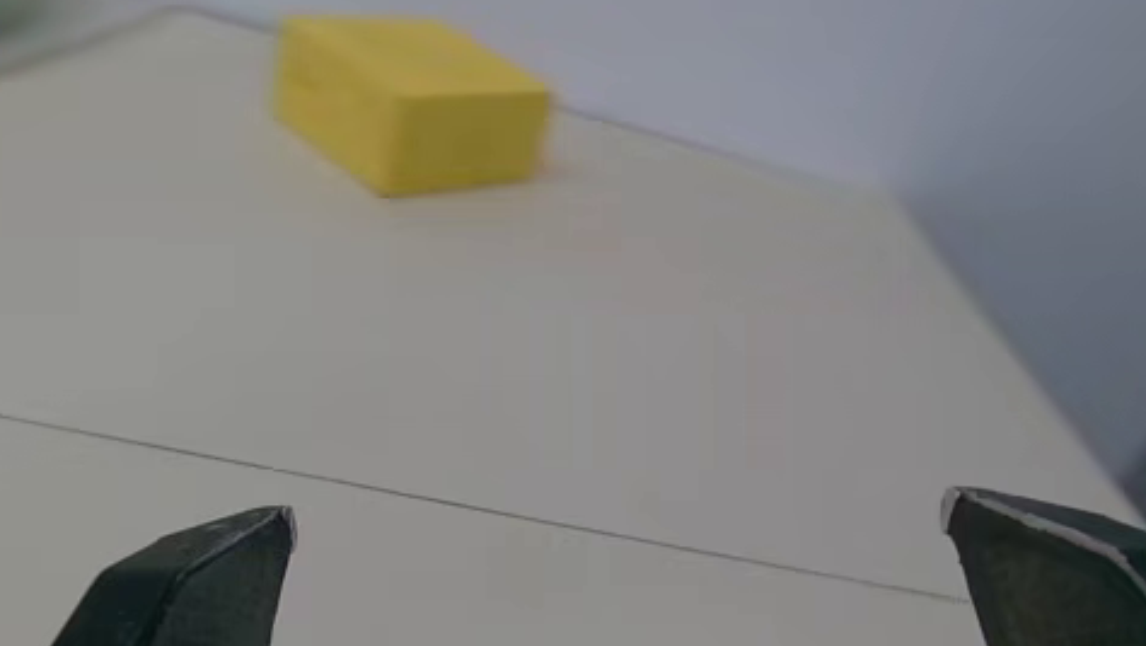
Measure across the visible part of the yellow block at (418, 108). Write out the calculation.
True size: about 13.8 cm
Endpoints: (275, 103), (550, 113)
Size in the image = sqrt((550 - 275)^2 + (113 - 103)^2) = 275 px
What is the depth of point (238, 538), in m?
0.087
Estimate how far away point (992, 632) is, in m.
0.095
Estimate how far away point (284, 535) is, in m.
0.102
